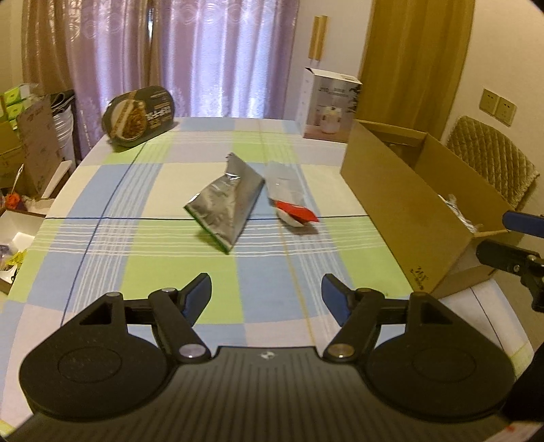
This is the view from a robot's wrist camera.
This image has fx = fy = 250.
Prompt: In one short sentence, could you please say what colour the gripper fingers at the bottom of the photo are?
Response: The gripper fingers are black.

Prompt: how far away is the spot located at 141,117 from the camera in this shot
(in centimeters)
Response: 51.9 centimetres.

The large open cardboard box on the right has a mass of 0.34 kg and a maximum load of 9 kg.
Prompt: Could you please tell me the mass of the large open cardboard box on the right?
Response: 0.34 kg

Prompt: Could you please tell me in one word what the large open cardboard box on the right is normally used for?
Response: Storage

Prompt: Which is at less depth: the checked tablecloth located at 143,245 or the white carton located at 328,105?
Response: The checked tablecloth.

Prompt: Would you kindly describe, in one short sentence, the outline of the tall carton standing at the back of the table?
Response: It is rectangular.

